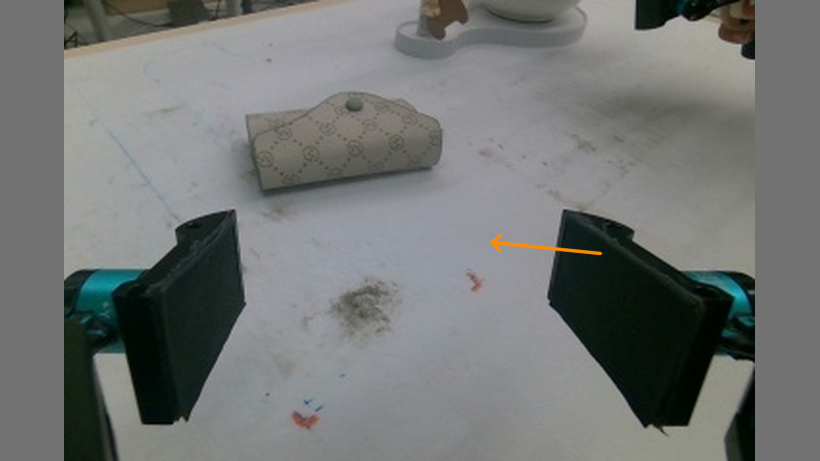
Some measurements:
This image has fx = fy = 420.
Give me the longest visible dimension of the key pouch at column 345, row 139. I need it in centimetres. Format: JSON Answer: {"result_cm": 10.8}
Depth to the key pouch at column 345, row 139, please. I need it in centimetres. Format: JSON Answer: {"result_cm": 22.9}
